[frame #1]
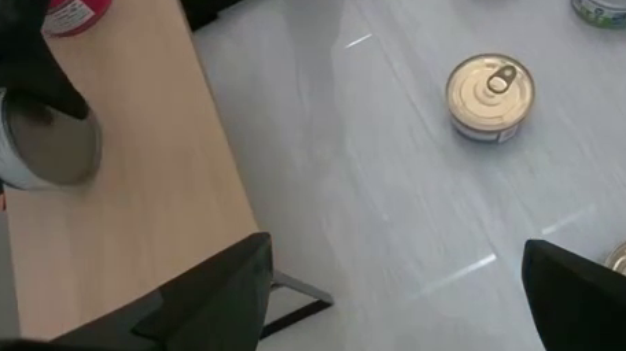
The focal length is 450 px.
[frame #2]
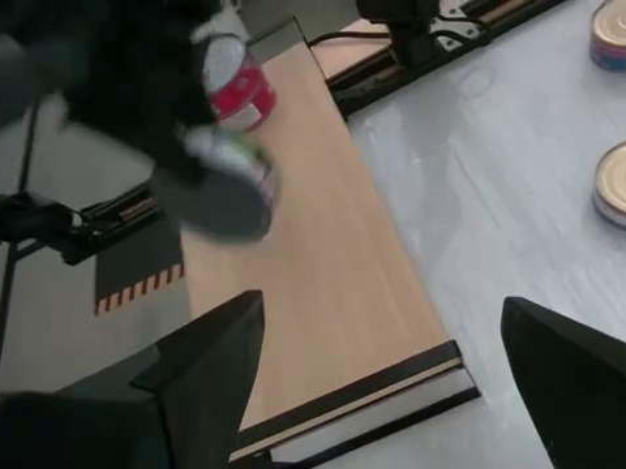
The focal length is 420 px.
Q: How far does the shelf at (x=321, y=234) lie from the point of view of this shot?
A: 14.4 in
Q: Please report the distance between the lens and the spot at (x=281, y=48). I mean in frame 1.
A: 22.4 in
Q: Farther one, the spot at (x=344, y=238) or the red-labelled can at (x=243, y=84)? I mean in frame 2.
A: The red-labelled can at (x=243, y=84)
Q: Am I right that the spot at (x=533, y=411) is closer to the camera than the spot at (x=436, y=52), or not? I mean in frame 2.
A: Yes
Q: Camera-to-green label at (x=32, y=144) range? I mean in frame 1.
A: 12.9 in
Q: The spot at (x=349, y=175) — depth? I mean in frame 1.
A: 19.1 in
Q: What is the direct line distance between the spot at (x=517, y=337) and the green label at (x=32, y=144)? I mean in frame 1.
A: 16.4 in
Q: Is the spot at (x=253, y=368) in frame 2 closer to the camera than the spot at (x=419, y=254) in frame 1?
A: Yes
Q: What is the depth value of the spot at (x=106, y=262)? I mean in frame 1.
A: 13.8 in
